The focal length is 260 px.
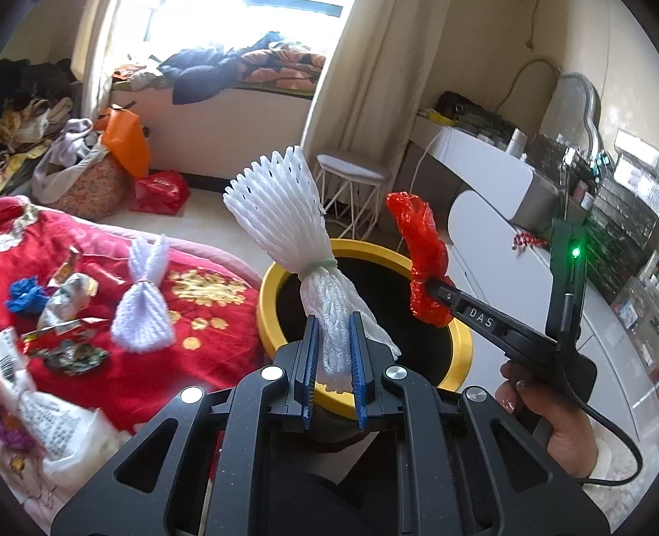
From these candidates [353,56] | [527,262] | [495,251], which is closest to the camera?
[527,262]

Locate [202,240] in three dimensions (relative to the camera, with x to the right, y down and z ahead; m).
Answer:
(-0.596, -0.125, 1.111)

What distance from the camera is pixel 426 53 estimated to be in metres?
0.882

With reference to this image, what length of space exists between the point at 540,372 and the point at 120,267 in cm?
42.6

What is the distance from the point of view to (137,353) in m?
0.173

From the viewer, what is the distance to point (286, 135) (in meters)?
1.258

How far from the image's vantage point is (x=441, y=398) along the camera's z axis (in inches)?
2.89

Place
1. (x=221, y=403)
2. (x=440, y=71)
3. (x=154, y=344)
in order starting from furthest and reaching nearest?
(x=440, y=71) > (x=154, y=344) > (x=221, y=403)

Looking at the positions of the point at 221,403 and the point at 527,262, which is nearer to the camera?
the point at 221,403

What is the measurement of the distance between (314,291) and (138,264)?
225 millimetres

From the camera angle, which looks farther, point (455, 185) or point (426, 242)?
point (455, 185)

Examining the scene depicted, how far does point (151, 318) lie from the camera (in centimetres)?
19.5

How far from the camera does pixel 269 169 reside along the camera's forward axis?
141 mm

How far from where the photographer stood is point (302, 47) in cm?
101.5

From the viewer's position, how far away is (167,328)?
19.1 centimetres

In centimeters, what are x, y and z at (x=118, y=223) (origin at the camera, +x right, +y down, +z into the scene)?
(-109.4, -22.2, 101.0)

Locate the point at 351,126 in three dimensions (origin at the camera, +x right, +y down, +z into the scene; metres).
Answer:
(0.108, -0.703, 1.156)

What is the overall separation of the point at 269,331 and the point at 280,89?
1.313m

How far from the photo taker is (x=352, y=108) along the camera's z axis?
1094 millimetres

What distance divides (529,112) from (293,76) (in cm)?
126.1

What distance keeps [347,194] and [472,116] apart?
73.6cm

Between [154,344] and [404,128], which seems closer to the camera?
[154,344]

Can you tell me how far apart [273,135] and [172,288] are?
49.03 inches
